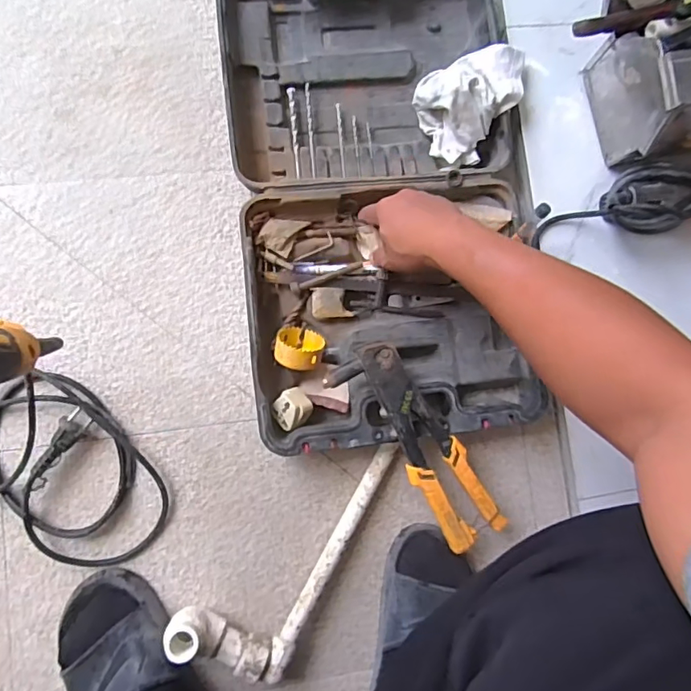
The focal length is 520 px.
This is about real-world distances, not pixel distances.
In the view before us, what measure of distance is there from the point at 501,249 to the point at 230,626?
1.627 feet

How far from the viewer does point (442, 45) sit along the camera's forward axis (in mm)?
671

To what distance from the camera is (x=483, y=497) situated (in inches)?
23.24

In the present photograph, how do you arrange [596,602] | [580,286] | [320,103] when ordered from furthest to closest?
[320,103]
[580,286]
[596,602]

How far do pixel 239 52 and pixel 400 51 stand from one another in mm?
205

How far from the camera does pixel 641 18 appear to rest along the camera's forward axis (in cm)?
61.0

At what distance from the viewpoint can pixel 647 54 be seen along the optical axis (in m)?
0.58

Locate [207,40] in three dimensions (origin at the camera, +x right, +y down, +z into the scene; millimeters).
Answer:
(-174, -384, 633)

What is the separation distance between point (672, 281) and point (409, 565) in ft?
1.74

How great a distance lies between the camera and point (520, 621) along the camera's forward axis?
0.33 metres

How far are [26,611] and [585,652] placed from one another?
581mm

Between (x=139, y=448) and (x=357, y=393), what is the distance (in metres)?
0.26

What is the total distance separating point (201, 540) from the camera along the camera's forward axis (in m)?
0.61

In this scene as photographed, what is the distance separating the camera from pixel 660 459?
28.6 centimetres

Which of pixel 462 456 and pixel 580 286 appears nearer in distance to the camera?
pixel 580 286

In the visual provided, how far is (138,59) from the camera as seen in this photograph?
620mm

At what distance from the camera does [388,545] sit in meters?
0.64

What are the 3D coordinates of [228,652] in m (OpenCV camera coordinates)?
(-0.125, 0.326, 0.574)

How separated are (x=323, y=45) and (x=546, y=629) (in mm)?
668

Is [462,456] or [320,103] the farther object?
[320,103]

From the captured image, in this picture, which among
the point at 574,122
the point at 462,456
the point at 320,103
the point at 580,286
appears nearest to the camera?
the point at 580,286

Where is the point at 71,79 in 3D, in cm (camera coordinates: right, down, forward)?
(-33.0, -32.2, 60.9)

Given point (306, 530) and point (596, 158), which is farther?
point (596, 158)
